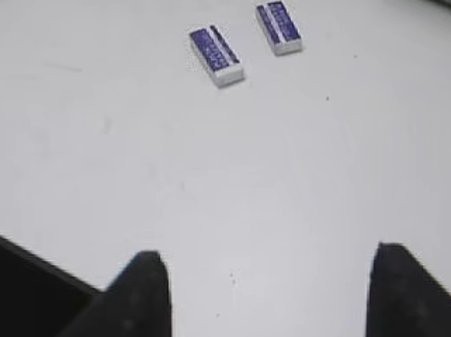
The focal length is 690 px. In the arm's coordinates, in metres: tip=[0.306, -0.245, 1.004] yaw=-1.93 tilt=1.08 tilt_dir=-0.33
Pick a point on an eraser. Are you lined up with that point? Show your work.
Eraser: pixel (280, 30)
Spot straight below the gripper: below the image
Error right in the image ≈ 0.002 m
Error up in the image ≈ 0.305 m
Image right, in the arm's axes = (cos(yaw), sin(yaw)) = (cos(-1.93), sin(-1.93)) = (-0.352, -0.936)
Image up, in the arm's axes = (-sin(yaw), cos(yaw)) = (0.936, -0.352)
Move = error right × image right + error up × image up = 0.002 × (-0.352, -0.936) + 0.305 × (0.936, -0.352) = (0.285, -0.109) m
New position = tip + move = (0.306, -0.245) + (0.285, -0.109) = (0.591, -0.354) m
Distance to move = √(0.285² + (-0.109)²) = 0.305 m
Lined up (within 0.02 m)? 0.305 ≥ 0.02, so no
